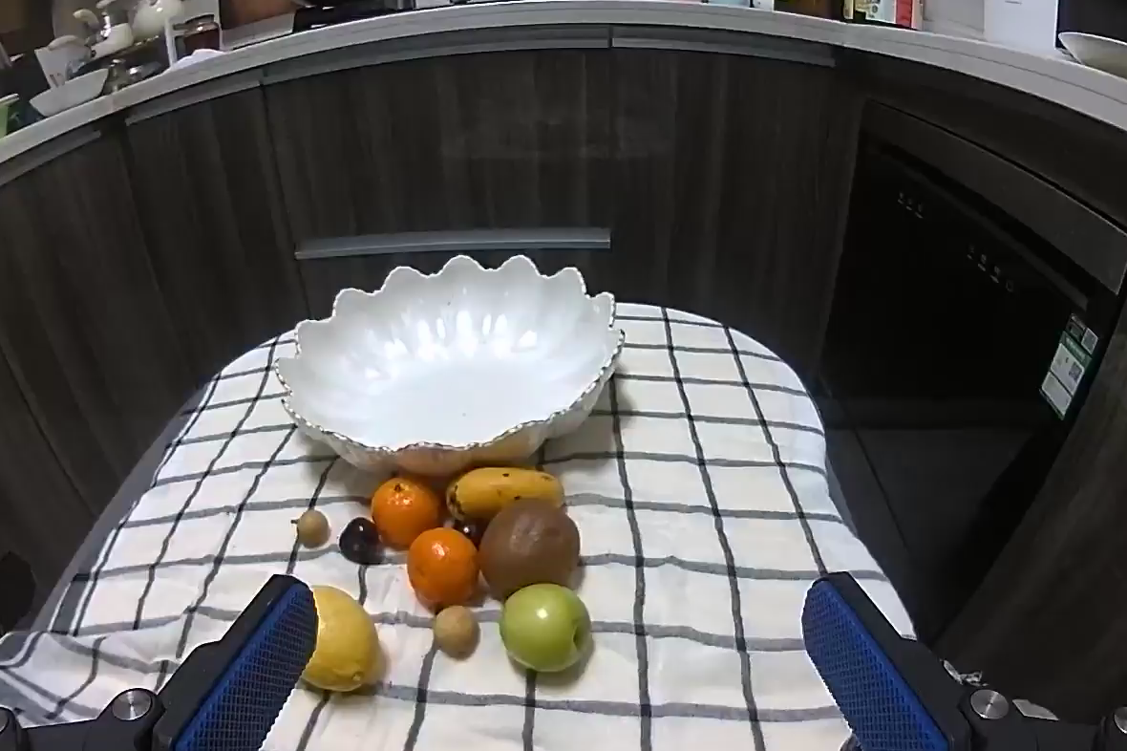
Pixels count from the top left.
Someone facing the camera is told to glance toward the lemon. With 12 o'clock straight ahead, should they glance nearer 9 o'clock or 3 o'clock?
3 o'clock

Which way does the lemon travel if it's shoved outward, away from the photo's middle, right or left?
left

